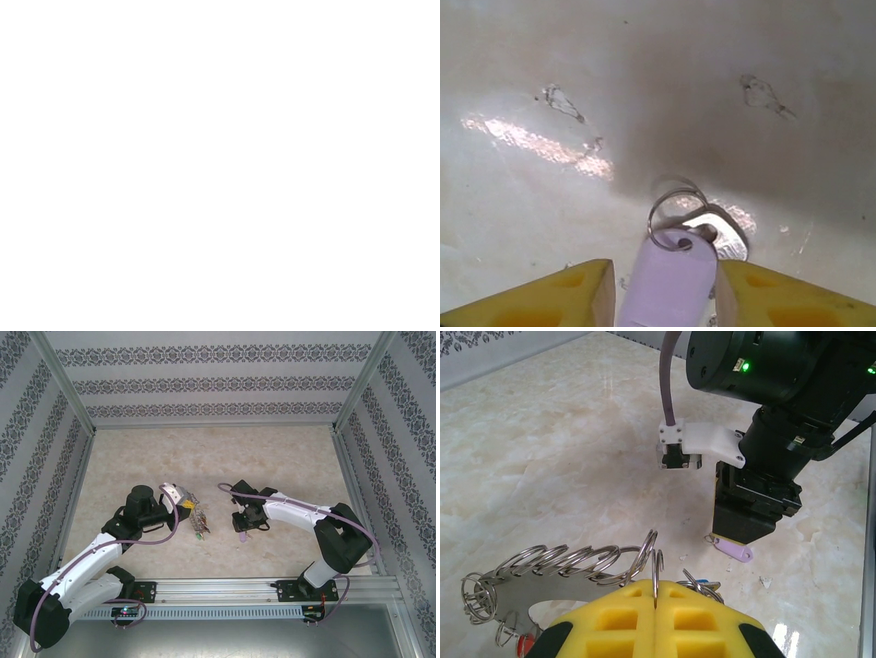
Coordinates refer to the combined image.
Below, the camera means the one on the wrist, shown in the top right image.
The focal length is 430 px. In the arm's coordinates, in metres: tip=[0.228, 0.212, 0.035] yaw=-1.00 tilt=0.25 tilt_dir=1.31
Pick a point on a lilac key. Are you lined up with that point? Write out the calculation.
Lilac key: pixel (665, 293)
Going straight down, the gripper lands at: (681, 220)
Error right in the image ≈ -0.005 m
Error up in the image ≈ -0.025 m
Image right, in the arm's axes = (cos(yaw), sin(yaw)) = (cos(-1.00), sin(-1.00)) = (0.540, -0.841)
Image up, in the arm's axes = (-sin(yaw), cos(yaw)) = (0.841, 0.540)
Move = error right × image right + error up × image up = -0.005 × (0.540, -0.841) + (-0.025) × (0.841, 0.540) = (-0.024, -0.009) m
Goal = tip + move = (0.228, 0.212) + (-0.024, -0.009) = (0.204, 0.203) m
Distance to move = √((-0.024)² + (-0.009)²) = 0.026 m
Lined up (within 0.02 m)? 0.026 ≥ 0.02, so no
